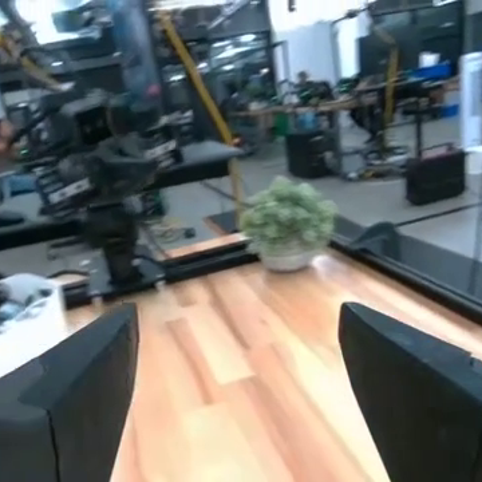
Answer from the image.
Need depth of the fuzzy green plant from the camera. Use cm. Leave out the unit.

63.3

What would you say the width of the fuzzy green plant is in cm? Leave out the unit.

13.0

